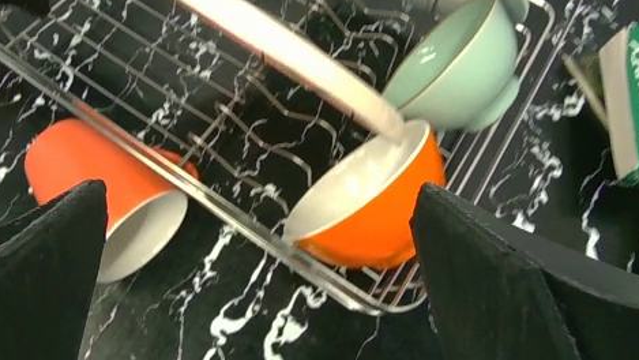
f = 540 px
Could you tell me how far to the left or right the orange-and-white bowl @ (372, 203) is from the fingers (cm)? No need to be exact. 6 right
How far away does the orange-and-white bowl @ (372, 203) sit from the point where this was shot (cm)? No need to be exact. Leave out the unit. 29
